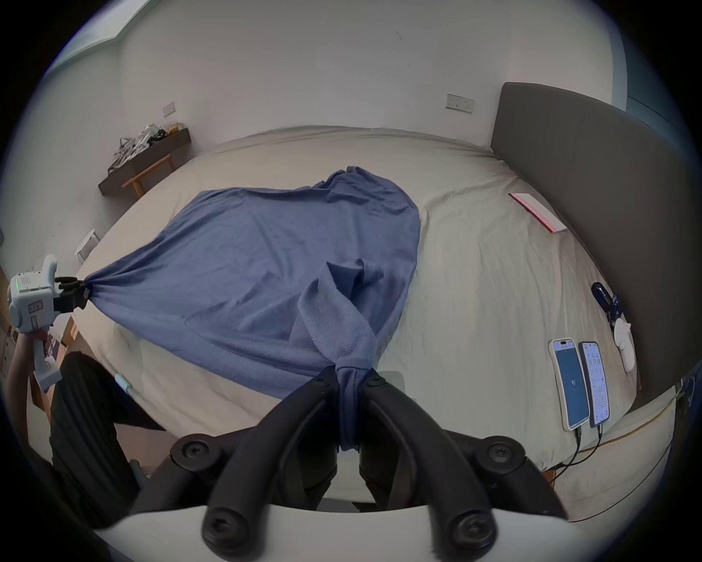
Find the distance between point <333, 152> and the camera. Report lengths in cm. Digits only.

70.5

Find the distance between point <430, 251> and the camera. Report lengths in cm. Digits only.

34.6

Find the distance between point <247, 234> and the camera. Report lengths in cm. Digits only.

37.9

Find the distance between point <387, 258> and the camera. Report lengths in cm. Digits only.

32.5

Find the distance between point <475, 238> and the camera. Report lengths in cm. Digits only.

37.3

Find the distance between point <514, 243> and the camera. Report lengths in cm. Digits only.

36.7

